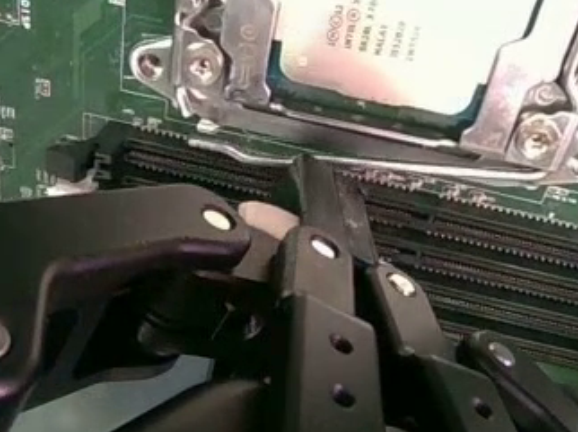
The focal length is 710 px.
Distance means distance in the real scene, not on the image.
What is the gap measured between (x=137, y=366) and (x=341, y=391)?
0.038 m

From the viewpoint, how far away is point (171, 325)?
0.107 meters

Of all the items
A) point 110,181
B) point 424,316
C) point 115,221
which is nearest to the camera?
point 115,221

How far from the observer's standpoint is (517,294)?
173 millimetres

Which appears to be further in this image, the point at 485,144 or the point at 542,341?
the point at 542,341

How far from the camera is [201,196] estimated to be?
115 mm

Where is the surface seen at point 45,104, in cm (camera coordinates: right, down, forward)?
(-5.7, -2.6, 16.6)

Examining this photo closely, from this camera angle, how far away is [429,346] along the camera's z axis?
0.110 m

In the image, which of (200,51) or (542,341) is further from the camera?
(542,341)

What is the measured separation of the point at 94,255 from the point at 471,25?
3.34 inches

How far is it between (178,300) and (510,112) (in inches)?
3.09

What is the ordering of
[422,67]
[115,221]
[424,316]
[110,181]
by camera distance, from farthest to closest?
[110,181]
[422,67]
[424,316]
[115,221]

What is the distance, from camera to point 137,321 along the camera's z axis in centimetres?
10.6

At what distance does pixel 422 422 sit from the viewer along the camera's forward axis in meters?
0.096

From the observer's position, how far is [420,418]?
0.316 ft

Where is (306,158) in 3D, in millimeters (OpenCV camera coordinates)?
(4, -12, 155)

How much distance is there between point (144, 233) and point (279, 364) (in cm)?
2.7

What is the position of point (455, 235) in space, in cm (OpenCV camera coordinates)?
(3.9, 0.5, 16.6)

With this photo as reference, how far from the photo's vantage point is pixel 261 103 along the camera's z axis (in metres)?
0.151

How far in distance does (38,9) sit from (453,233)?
0.346ft

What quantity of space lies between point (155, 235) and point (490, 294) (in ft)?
0.336

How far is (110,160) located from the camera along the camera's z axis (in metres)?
0.156

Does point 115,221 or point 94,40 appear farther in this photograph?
point 94,40
